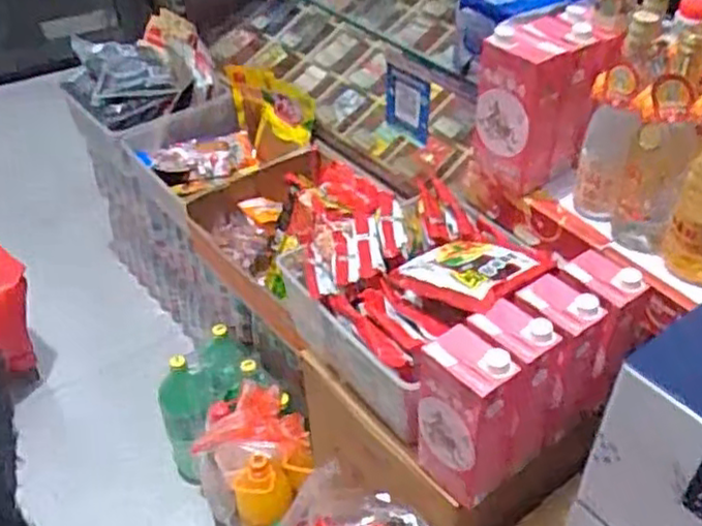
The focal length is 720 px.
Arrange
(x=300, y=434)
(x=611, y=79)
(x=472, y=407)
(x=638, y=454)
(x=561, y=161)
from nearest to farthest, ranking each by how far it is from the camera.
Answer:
1. (x=638, y=454)
2. (x=472, y=407)
3. (x=611, y=79)
4. (x=561, y=161)
5. (x=300, y=434)

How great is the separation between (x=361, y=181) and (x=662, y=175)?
2.362ft

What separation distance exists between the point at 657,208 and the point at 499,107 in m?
0.236

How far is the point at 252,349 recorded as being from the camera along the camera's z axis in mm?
1518

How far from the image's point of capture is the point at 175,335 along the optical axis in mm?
2086

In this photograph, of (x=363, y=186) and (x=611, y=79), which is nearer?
(x=611, y=79)

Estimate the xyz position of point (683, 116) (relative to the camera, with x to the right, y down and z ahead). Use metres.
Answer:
(0.375, -0.166, 0.788)

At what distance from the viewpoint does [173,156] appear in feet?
5.208

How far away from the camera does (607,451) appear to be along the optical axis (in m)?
0.668

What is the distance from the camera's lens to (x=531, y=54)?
89.7 centimetres

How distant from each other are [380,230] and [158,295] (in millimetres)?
1137

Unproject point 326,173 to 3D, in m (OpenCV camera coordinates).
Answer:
(-0.049, -0.182, 1.476)

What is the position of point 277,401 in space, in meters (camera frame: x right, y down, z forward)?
(-0.134, 0.255, 1.342)

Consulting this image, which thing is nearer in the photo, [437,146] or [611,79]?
[611,79]

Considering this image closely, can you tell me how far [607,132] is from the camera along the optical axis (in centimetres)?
87.9

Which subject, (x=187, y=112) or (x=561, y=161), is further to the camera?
(x=187, y=112)

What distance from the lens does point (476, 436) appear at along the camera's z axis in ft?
2.541

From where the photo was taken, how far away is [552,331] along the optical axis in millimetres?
762

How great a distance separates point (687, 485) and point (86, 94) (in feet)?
4.720

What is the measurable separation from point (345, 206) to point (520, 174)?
0.450 meters

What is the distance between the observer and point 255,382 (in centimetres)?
136.1

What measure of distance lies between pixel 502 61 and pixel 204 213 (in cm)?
75.3

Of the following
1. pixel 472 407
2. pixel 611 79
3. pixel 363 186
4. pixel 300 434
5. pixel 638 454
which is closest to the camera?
pixel 638 454
